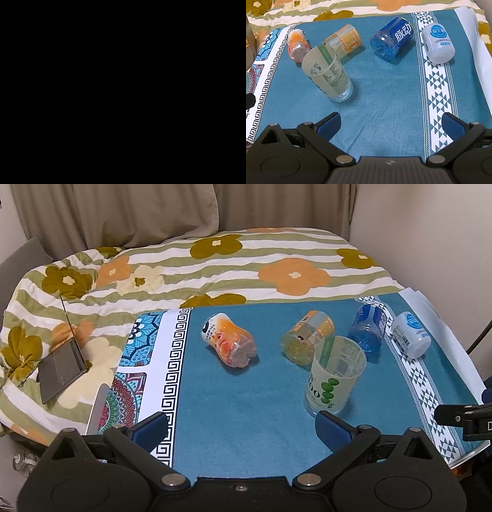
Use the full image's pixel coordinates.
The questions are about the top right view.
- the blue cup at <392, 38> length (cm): 10.3
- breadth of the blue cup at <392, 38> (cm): 6.0
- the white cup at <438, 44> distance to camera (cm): 30.3
